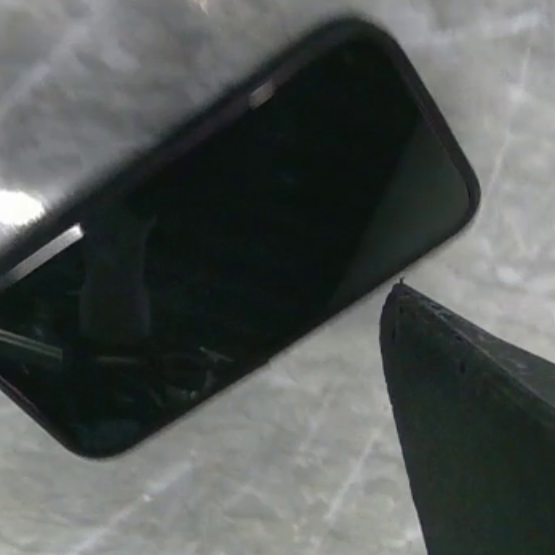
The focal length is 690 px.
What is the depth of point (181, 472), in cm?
24.2
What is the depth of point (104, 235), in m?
0.196
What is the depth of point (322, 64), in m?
0.184
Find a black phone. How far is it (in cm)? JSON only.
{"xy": [191, 264], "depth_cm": 20.2}
